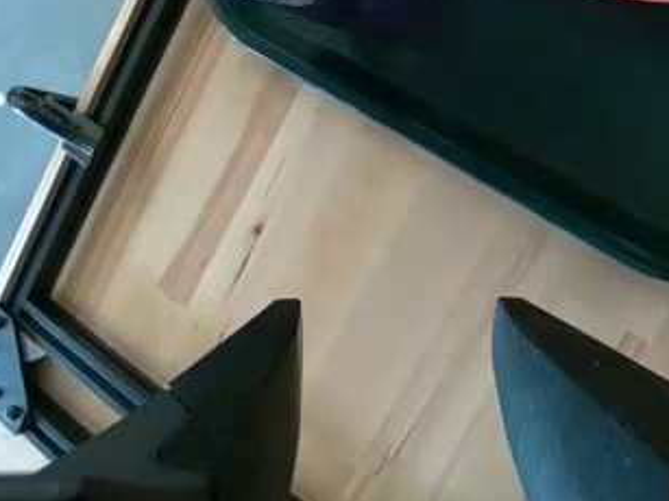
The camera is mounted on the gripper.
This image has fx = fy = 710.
So how far away from us is the point at x=362, y=436 in this picture? 383 mm.
What's the depth of the point at x=399, y=86 in this frame? 370 mm.
Is the point at x=487, y=401 farther from the camera than the point at x=68, y=147, or is it the other way around? The point at x=68, y=147.
Give me the depth of the point at x=338, y=229. 387 mm.
distance from camera to the point at x=388, y=351? 377 mm.
